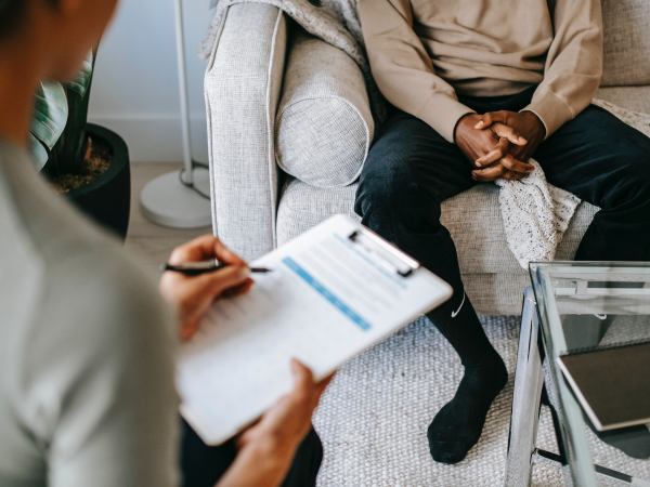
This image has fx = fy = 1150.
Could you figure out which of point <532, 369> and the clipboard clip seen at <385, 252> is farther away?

Point <532, 369>.

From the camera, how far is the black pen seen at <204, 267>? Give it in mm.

Around 1293 mm.

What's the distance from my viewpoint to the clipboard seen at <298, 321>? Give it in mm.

Around 1246 mm.

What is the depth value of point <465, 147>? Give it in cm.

Around 197.5 cm.

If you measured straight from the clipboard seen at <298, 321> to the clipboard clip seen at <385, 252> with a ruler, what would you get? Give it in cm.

Around 15.8 cm.

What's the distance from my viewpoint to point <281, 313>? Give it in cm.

Around 125.8 cm.

